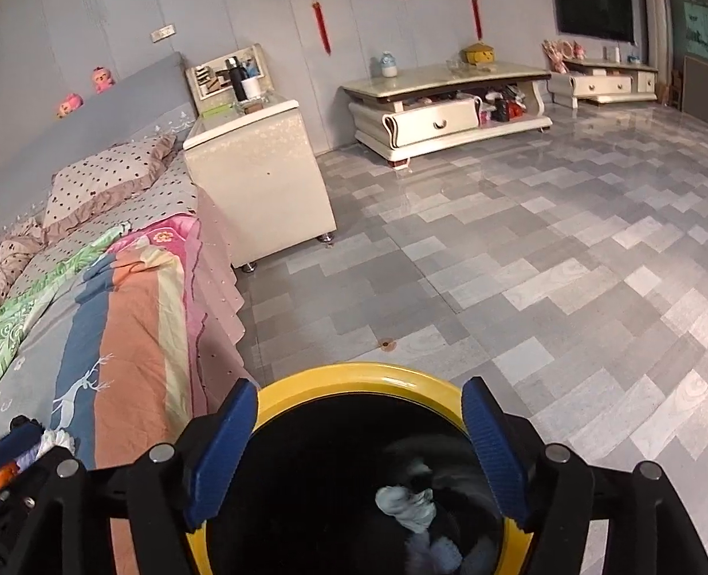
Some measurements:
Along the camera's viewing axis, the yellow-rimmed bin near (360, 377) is 11.4 inches out.
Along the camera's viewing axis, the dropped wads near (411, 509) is 13.0 inches out.
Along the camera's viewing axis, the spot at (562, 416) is 27.2 inches out.
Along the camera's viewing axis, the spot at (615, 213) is 47.6 inches out.
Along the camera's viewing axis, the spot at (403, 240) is 53.2 inches out.
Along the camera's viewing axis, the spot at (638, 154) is 63.4 inches out.
